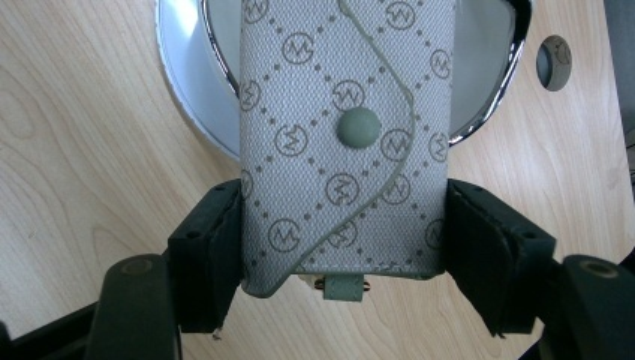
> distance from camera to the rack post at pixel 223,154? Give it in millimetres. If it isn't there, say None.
None
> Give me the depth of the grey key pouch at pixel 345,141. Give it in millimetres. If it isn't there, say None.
Depth: 83 millimeters.
